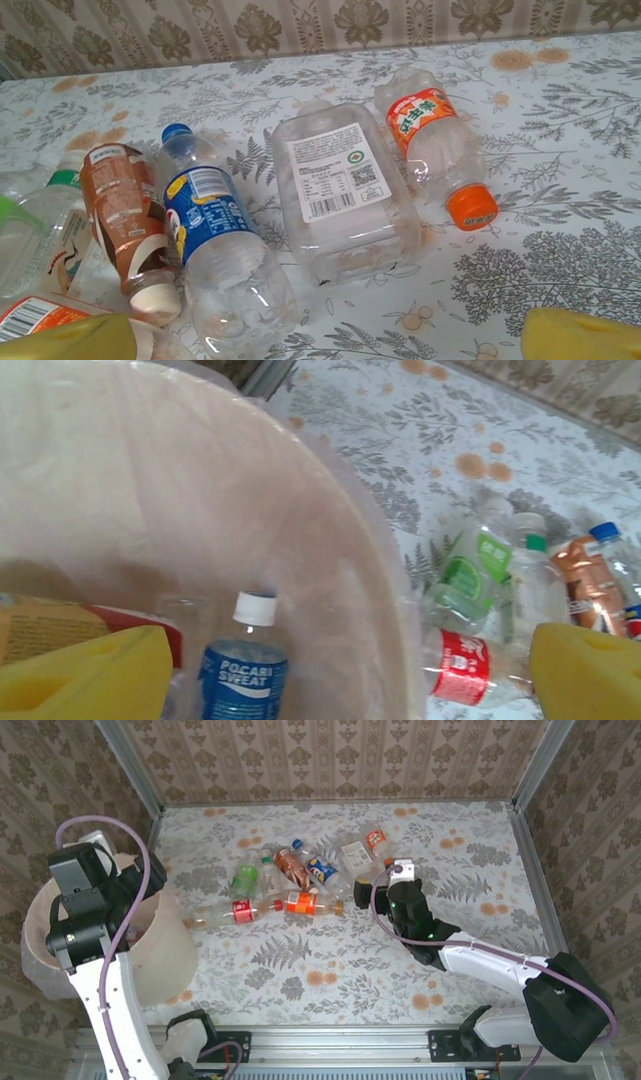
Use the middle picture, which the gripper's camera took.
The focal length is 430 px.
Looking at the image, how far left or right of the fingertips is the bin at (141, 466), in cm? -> Left: 11.7 cm
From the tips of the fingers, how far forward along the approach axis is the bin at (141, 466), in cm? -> 15.6 cm
